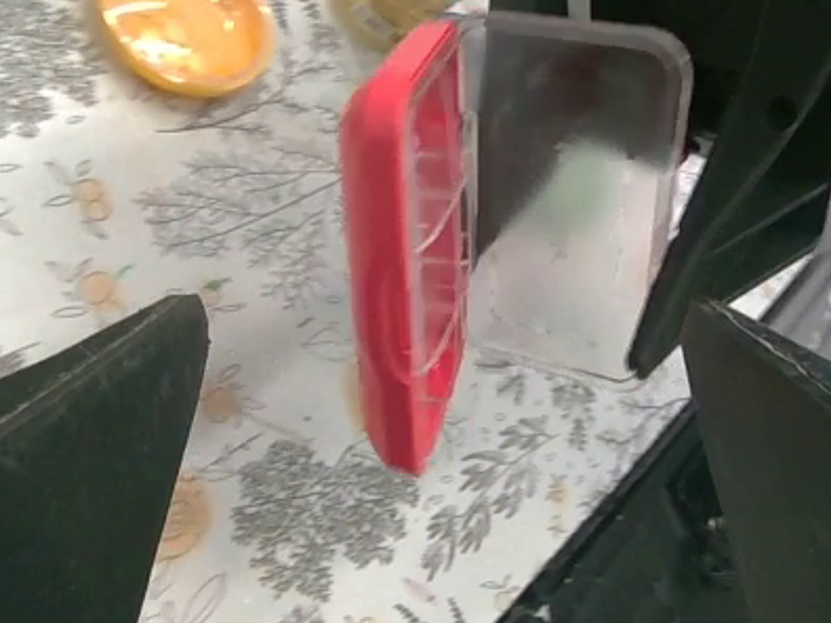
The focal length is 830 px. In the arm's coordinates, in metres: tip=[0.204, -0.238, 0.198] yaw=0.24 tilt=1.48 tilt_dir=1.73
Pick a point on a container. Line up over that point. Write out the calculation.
Container: at (514, 144)
Going straight down, the gripper lands at: (68, 497)
Error right in the picture ~ 0.046 m
Error up in the picture ~ 0.078 m
Picture right, in the arm's axes = (cos(yaw), sin(yaw)) = (cos(0.24), sin(0.24)) = (0.971, 0.238)
Picture up, in the arm's axes = (-sin(yaw), cos(yaw)) = (-0.238, 0.971)
Move = error right * picture right + error up * picture up = 0.046 * (0.971, 0.238) + 0.078 * (-0.238, 0.971) = (0.026, 0.087) m
Goal = tip + move = (0.204, -0.238) + (0.026, 0.087) = (0.230, -0.151) m
Length of the move = sqrt(0.026**2 + 0.087**2) = 0.091 m
Lined up to begin with (within 0.02 m)? 0.091 >= 0.02, so no
